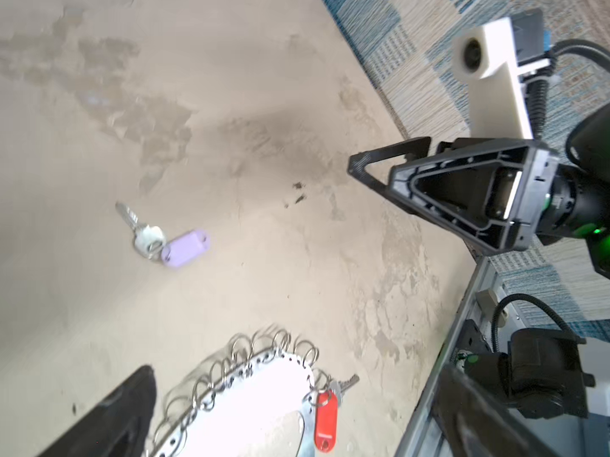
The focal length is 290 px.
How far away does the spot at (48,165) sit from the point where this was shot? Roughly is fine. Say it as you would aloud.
Twenty-two centimetres
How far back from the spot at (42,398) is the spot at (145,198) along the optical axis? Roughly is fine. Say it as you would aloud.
Seven centimetres
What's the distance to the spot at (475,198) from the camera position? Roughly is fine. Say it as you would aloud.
Eighteen centimetres
